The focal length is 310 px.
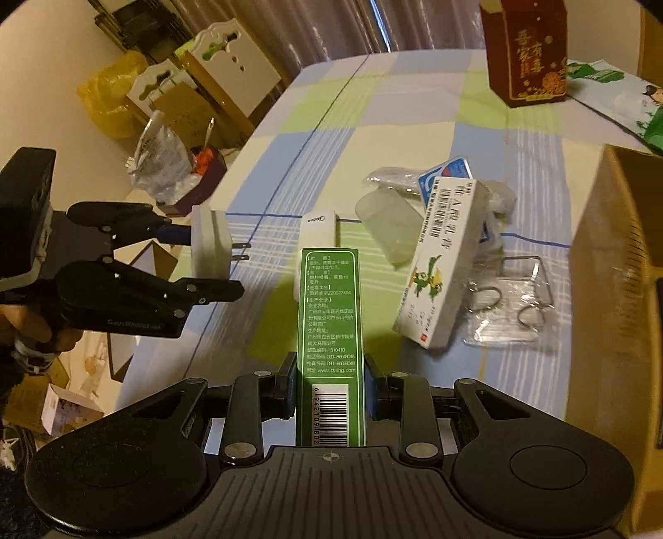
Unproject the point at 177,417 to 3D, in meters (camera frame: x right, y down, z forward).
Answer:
(-0.037, 0.032, 0.064)

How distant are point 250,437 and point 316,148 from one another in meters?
0.413

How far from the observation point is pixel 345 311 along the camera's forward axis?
0.127 meters

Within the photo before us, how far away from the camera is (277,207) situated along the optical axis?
1.238 feet

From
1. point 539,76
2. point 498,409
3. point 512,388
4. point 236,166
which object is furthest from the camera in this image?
point 236,166

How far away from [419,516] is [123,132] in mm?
1619

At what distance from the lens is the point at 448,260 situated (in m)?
0.197

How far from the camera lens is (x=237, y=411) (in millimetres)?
73

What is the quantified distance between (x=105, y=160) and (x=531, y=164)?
164.9cm

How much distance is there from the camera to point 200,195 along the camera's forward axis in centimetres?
94.2

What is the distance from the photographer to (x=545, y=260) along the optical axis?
0.221m

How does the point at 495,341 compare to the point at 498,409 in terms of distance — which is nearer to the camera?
the point at 498,409

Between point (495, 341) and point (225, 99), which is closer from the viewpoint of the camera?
point (495, 341)

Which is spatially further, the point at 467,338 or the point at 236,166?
the point at 236,166

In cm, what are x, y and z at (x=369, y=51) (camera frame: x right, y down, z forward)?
(18.9, -113.1, 116.4)

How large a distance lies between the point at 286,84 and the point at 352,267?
1322mm

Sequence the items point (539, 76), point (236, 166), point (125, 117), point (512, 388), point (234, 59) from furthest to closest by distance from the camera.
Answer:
1. point (125, 117)
2. point (234, 59)
3. point (236, 166)
4. point (539, 76)
5. point (512, 388)

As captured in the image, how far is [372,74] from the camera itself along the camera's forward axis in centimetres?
46.2

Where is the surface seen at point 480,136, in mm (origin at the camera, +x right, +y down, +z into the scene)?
(181, -181, 309)

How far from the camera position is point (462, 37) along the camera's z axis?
93.7 cm

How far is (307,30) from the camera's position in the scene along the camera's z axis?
1.113m

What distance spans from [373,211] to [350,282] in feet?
0.594

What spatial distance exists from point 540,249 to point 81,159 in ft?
5.430
